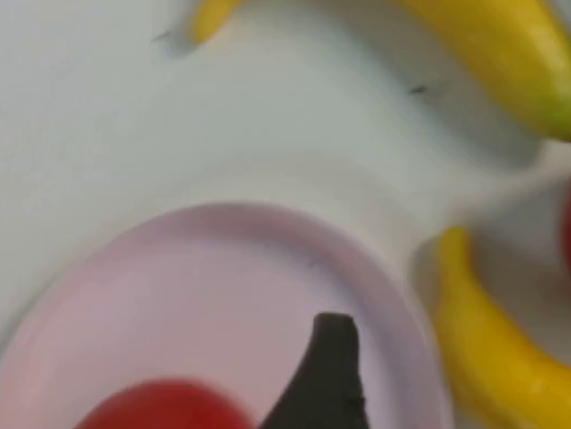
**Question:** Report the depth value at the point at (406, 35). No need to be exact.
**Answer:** around 310 mm

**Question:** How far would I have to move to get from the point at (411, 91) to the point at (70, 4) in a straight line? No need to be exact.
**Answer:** around 172 mm

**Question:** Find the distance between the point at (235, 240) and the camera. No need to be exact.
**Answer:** around 298 mm

